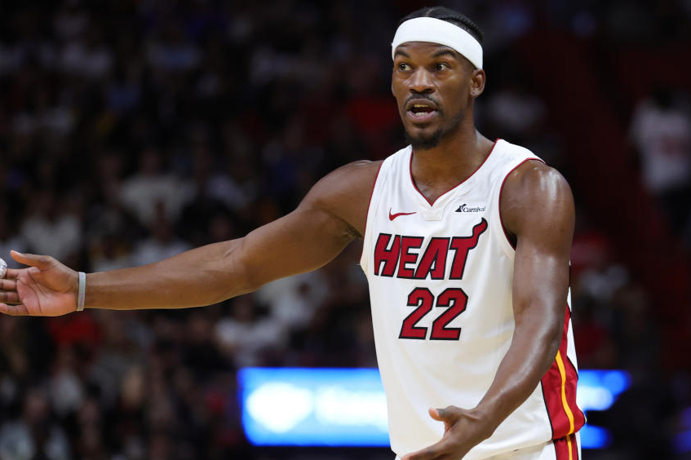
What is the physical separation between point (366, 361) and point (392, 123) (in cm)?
715

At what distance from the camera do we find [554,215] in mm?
8608

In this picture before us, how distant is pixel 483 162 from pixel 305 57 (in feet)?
66.6

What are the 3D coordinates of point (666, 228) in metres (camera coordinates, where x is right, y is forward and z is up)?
(4.07, 29.31, 0.02)

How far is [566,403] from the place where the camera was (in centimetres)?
906

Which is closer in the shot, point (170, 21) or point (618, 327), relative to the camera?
point (618, 327)

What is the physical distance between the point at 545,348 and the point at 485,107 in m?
22.4

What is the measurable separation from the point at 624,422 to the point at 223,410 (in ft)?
13.0

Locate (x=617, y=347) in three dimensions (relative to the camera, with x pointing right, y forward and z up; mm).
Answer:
(2856, 24251, -1236)

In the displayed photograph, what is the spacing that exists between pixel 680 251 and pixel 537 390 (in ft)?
64.5

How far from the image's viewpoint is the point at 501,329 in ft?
29.2

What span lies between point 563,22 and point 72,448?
14.3 m

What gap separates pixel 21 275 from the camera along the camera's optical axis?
9.72 meters

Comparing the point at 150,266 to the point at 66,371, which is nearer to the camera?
the point at 150,266

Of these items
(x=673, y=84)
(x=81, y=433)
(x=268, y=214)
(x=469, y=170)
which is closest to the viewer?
(x=469, y=170)

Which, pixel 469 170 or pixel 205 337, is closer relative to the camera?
pixel 469 170

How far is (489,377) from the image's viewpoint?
29.0 feet

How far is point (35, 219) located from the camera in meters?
24.7

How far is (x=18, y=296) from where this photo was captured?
384 inches

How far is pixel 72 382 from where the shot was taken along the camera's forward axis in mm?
21880

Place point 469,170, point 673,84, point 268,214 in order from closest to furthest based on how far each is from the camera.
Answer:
1. point 469,170
2. point 268,214
3. point 673,84

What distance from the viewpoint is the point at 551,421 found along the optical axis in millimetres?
8909

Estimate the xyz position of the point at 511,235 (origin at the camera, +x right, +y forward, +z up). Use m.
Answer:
(0.64, 8.93, -0.02)
